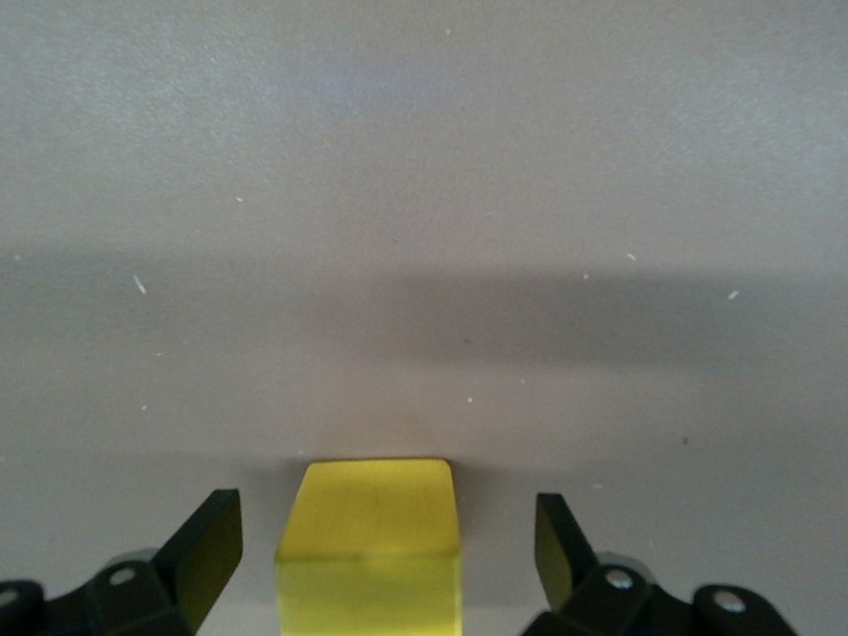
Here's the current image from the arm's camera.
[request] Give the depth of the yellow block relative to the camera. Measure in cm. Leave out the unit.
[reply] 13.4
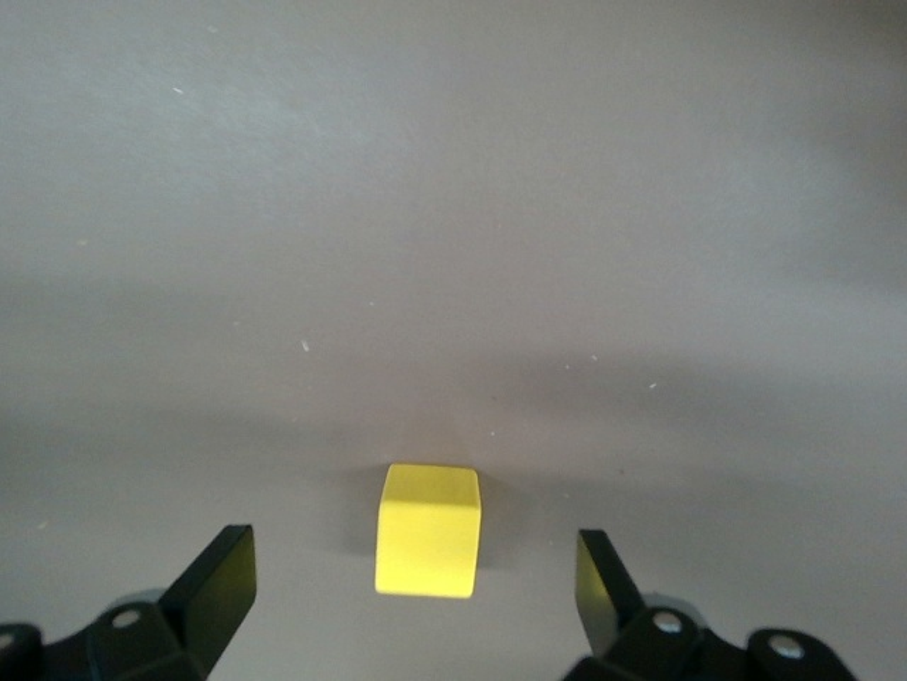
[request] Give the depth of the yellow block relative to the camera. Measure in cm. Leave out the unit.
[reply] 26.0
